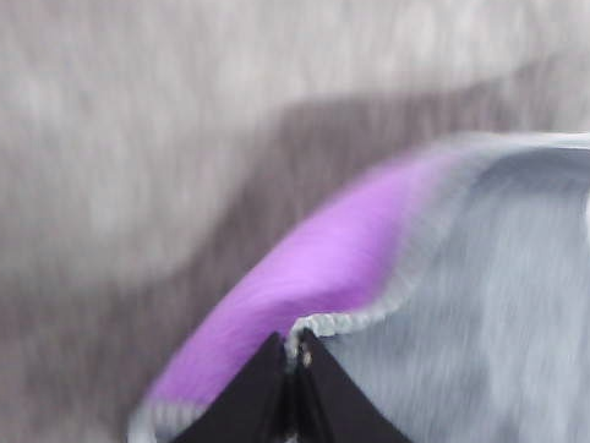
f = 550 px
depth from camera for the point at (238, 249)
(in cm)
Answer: 15.2
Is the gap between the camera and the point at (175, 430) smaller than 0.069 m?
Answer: No
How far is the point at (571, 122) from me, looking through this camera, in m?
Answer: 0.284
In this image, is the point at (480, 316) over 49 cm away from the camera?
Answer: No
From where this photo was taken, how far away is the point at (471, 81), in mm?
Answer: 230
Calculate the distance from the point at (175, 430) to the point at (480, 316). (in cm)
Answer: 13.1
